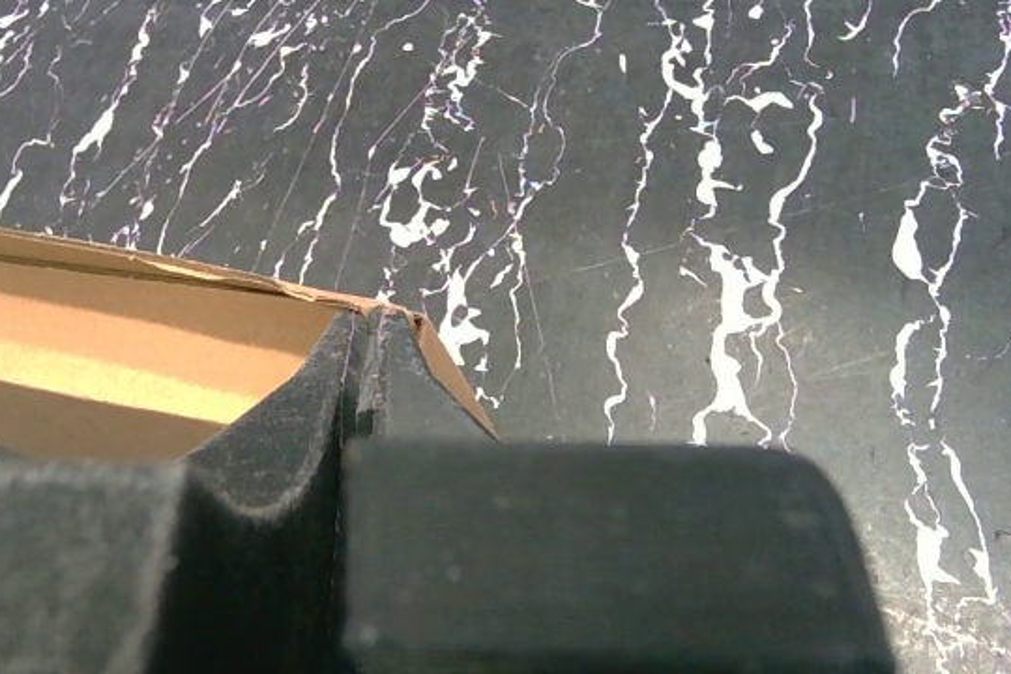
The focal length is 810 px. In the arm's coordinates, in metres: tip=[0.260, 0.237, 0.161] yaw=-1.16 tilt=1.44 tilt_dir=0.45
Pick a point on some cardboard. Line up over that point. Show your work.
Cardboard: at (90, 351)
Going straight down, the gripper lands at: (521, 513)
Offset right in the image ≈ -0.074 m
Offset up in the image ≈ 0.013 m
Image right, in the arm's axes = (cos(yaw), sin(yaw)) = (cos(-1.16), sin(-1.16)) = (0.399, -0.917)
Image up, in the arm's axes = (-sin(yaw), cos(yaw)) = (0.917, 0.399)
Move = offset right * image right + offset up * image up = -0.074 * (0.399, -0.917) + 0.013 * (0.917, 0.399) = (-0.018, 0.073) m
New position = tip + move = (0.260, 0.237) + (-0.018, 0.073) = (0.242, 0.310) m
Distance to move = sqrt((-0.018)^2 + 0.073^2) = 0.075 m
Lined up to begin with (within 0.02 m)? 0.075 >= 0.02, so no
